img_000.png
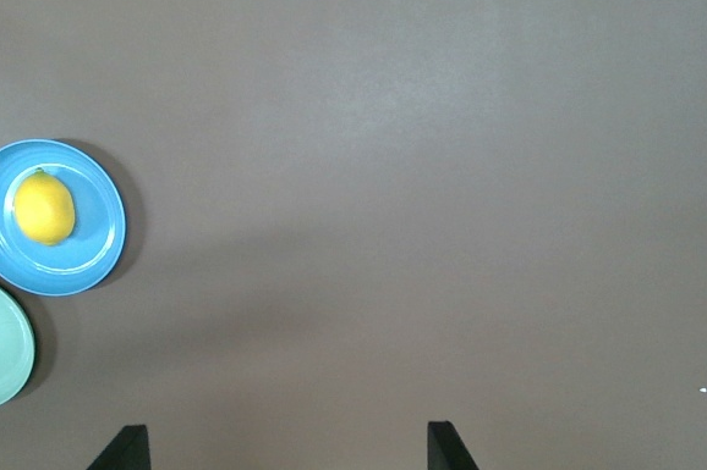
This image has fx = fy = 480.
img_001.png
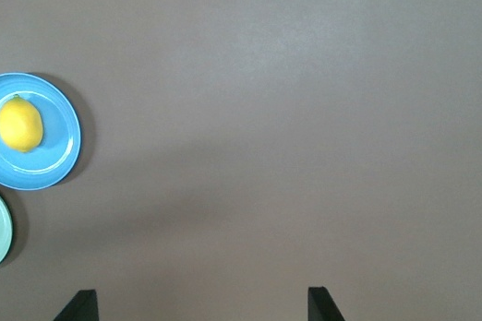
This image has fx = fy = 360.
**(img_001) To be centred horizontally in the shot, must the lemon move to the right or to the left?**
Right.

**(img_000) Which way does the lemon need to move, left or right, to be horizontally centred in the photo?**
Right.

